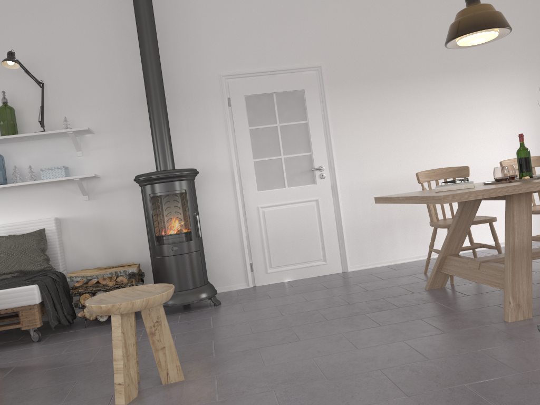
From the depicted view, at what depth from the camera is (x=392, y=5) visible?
474 centimetres

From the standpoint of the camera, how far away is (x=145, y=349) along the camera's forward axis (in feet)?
9.80

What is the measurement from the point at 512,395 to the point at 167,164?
9.97ft

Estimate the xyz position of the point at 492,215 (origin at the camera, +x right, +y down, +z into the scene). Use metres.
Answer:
(2.33, 0.14, 4.90)

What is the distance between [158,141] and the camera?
13.0 ft

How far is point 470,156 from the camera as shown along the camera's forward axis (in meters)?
4.86

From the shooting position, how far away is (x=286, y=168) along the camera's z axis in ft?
15.1

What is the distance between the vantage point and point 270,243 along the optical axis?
457 cm

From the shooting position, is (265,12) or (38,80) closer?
(38,80)

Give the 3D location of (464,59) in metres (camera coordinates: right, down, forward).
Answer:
(2.02, -1.49, 4.85)

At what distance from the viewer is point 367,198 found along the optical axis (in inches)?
185

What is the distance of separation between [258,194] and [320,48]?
5.16 ft

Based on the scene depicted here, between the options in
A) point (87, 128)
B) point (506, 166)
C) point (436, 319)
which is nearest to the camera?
point (436, 319)

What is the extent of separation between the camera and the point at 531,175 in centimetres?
305

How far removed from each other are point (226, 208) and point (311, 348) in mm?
2153

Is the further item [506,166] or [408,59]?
[408,59]

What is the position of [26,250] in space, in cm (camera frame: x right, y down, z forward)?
(-200, 40, 385)

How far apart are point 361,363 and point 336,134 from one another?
2.80 metres

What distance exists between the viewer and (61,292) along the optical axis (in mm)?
3789

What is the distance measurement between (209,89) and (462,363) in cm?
331

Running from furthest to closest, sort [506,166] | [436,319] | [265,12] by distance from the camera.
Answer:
1. [265,12]
2. [506,166]
3. [436,319]

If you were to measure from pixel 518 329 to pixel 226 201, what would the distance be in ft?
9.06

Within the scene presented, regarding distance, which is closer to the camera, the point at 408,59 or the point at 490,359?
the point at 490,359
